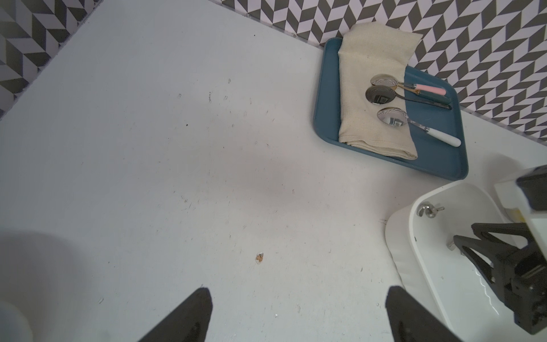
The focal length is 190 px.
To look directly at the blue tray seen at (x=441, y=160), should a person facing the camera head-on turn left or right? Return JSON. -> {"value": "left"}
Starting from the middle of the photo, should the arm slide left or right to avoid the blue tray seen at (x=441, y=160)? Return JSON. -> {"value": "left"}
